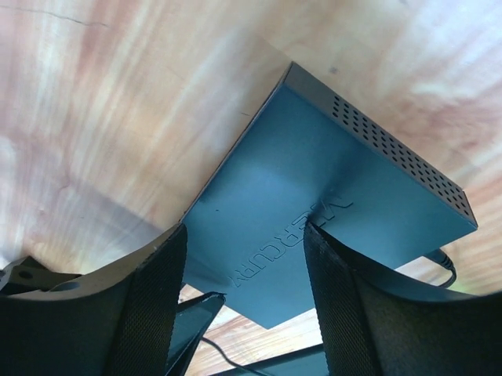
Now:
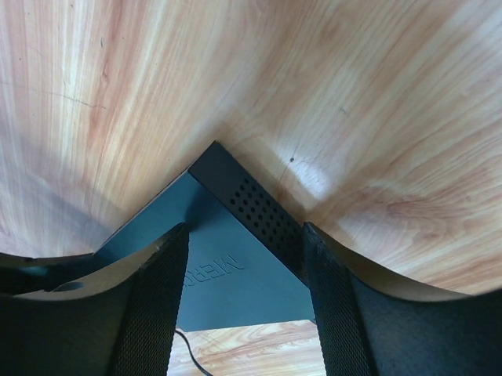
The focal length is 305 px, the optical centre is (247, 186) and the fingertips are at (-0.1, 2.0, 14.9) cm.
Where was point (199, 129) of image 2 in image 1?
[226, 43]
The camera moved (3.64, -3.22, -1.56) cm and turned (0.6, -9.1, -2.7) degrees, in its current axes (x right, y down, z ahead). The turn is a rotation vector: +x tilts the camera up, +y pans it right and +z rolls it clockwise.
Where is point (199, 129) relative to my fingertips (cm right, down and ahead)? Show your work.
Match in image 1: (226, 43)
Lens distortion: small
With the camera's turn undone = (226, 43) rotated by (-0.6, 9.1, 2.7) degrees = (281, 47)
Shift in x = 281 - 199 = 82 px
Pixels from centre = 281 - 247 = 34 px
Depth = (focal length · move right - pixels from centre · move ahead) / shift = (305 · 3.64 - 34 · (-1.56)) / 82 = (1110.2 - (-53.04)) / 82 = 1163.24 / 82 = 14.2 cm
Right of the camera = (x - centre x) · depth / focal length = (199 - 247) · 14.2 / 305 = -2.2 cm
Down from the camera = (y - centre y) · depth / focal length = (129 - 186) · 14.2 / 305 = -2.7 cm
Offset = (right, down, depth) - fingertips = (-2.2, -2.7, 14.2) - (-0.1, 2.0, 14.9) = (-2.1, -4.7, -0.7) cm
Would the fingertips close on that exact spot? no
